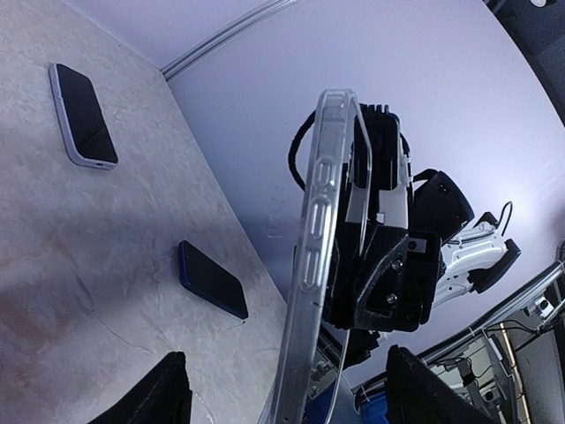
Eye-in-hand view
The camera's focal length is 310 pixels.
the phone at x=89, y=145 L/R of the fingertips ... left
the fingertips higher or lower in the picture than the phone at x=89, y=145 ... lower
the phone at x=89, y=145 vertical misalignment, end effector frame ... 0.026 meters up
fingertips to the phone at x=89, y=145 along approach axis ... 0.227 meters
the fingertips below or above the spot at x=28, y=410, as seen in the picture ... above
